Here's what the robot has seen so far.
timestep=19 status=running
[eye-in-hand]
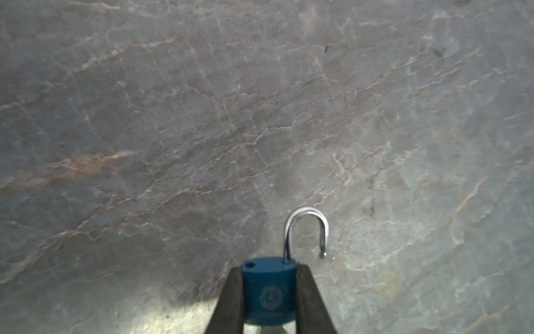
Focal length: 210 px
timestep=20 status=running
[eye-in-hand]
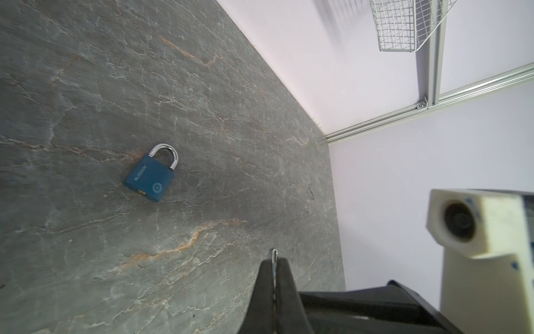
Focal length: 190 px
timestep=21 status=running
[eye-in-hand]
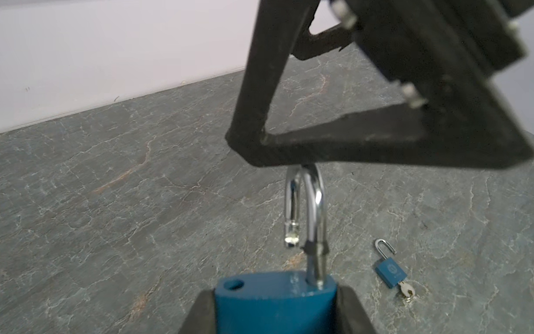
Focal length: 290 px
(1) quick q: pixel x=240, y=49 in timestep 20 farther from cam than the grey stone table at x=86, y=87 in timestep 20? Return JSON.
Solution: {"value": true}
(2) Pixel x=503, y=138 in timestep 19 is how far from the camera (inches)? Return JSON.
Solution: {"value_in": 7.6}
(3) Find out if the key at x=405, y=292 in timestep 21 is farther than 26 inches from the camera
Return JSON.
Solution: {"value": false}
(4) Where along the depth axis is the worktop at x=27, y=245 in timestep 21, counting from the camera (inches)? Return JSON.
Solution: {"value_in": 13.5}
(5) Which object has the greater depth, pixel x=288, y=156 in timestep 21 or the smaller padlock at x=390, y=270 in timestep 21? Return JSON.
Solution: {"value": "smaller padlock at x=390, y=270 in timestep 21"}
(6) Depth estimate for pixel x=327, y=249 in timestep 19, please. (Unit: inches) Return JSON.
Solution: {"value_in": 5.6}
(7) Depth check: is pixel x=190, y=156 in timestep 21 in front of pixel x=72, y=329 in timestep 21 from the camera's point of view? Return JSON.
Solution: {"value": false}
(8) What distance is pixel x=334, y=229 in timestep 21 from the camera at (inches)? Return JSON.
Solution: {"value_in": 14.8}
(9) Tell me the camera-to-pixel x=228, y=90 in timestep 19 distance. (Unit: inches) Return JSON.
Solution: {"value_in": 5.1}
